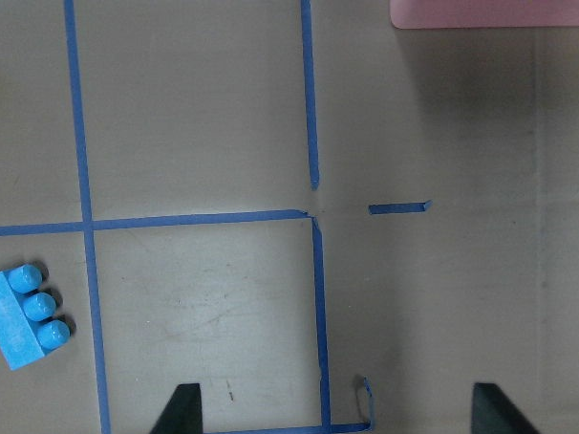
1. can u tell if the glossy light blue three-stud brick at (28, 335) is left or right of gripper
left
